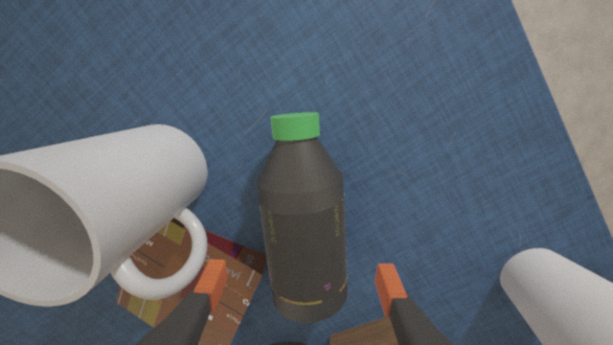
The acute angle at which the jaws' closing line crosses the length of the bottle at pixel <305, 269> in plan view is 84 deg.
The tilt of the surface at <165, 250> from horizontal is 12 deg.
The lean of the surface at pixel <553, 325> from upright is 7 deg.
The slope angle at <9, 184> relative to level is 90 deg.
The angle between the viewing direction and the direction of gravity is 18 deg.
